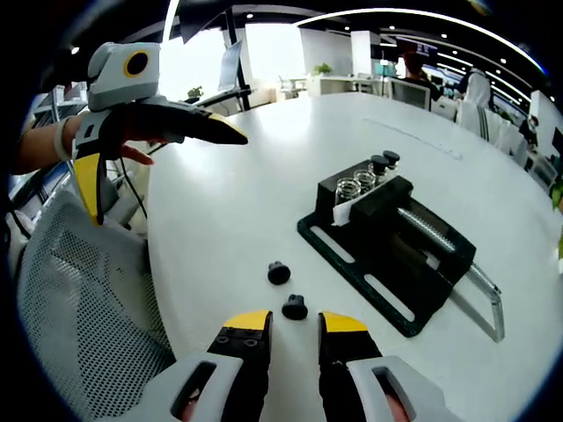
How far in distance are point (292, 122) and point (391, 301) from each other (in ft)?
1.55

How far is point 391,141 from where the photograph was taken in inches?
13.21

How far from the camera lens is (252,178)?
0.877ft

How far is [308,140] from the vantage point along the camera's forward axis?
350 mm

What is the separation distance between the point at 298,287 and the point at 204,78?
4527mm

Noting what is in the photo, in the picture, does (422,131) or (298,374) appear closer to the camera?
(298,374)

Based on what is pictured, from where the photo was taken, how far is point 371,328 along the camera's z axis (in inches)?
4.51

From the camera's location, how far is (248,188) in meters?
0.25

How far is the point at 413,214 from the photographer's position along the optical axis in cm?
13.7

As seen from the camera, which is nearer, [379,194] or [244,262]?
[379,194]

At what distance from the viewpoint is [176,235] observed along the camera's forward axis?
203mm

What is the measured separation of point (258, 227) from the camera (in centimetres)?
19.7

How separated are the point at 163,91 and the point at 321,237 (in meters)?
4.46

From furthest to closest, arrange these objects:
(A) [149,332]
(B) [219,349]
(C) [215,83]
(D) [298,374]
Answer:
(C) [215,83] > (A) [149,332] > (D) [298,374] > (B) [219,349]

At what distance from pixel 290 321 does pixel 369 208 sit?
0.10m

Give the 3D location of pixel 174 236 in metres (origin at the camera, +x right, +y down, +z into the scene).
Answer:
(-0.144, 0.016, 0.201)

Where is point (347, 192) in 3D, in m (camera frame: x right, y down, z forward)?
(0.046, -0.027, 0.147)

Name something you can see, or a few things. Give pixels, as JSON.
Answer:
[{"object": "mesh chair", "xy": [84, 290]}]
